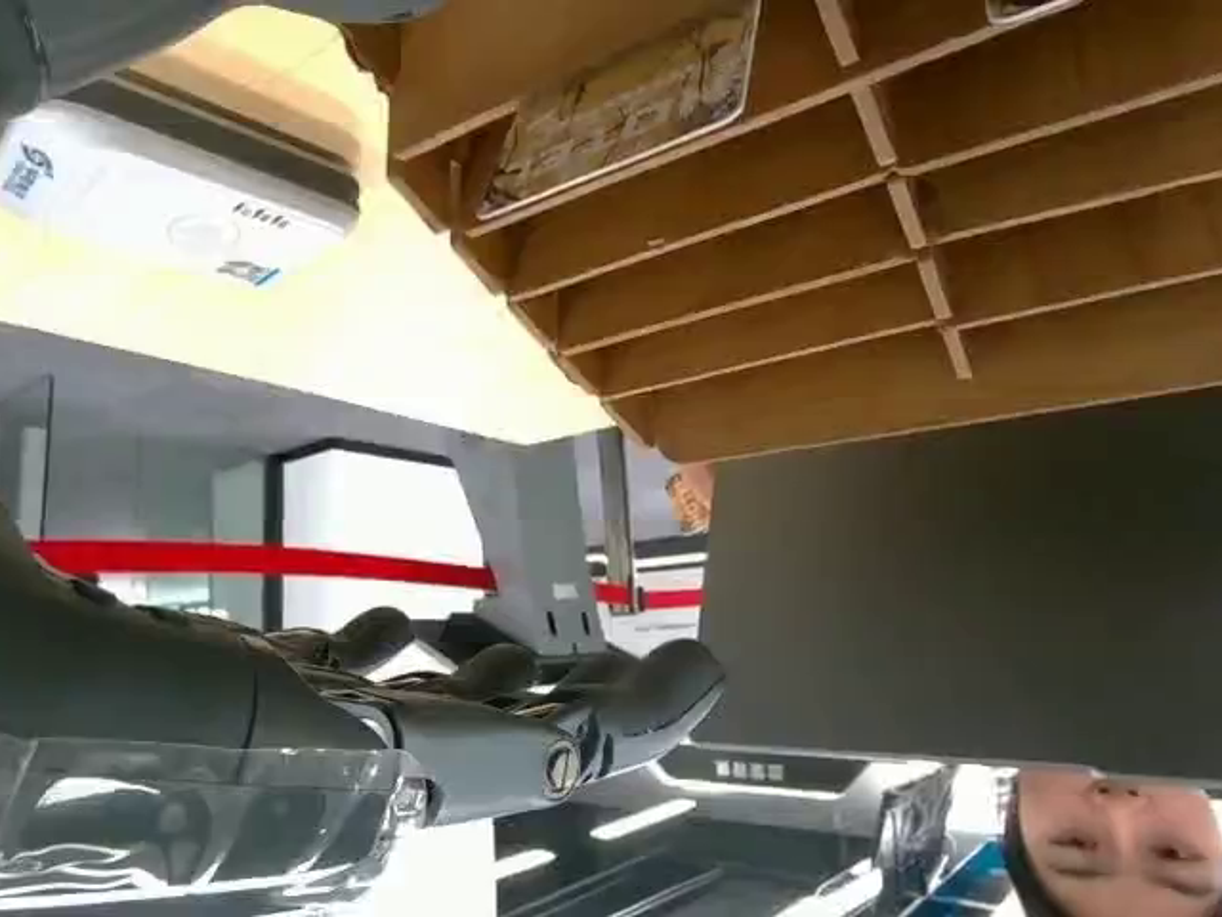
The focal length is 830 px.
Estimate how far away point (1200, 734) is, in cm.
22.9
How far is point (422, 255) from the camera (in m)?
0.428
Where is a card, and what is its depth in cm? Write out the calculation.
Pixel: (623, 104)
Endpoints: (495, 164), (753, 53)
Size in pixels = sqrt((753 - 495)^2 + (164 - 53)^2) = 281 px
Actual size ≈ 5.4 cm
Distance = focal length * actual size / size in pixels = 830 * 5.4 / 281 = 16.0 cm
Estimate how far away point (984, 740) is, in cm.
25.9
